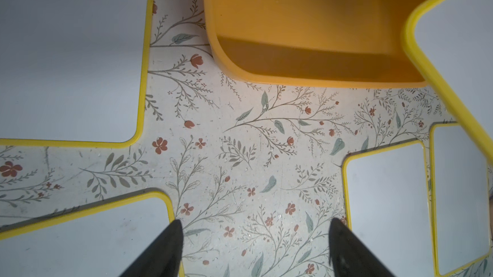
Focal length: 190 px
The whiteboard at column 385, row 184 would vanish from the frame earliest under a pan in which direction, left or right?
left
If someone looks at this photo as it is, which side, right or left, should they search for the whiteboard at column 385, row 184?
right
